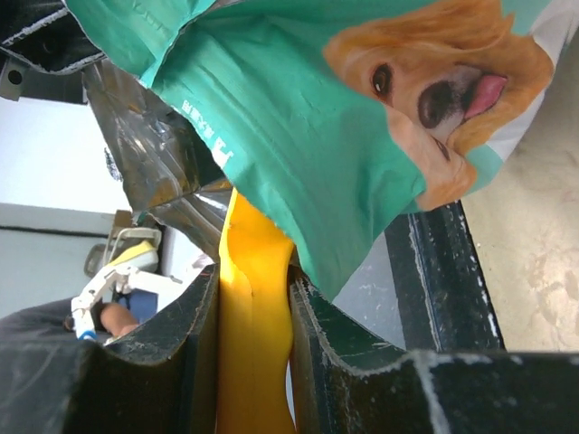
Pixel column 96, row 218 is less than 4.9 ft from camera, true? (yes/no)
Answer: no
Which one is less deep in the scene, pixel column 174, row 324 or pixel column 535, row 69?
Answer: pixel column 174, row 324
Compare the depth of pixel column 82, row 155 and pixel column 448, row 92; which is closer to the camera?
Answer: pixel column 448, row 92
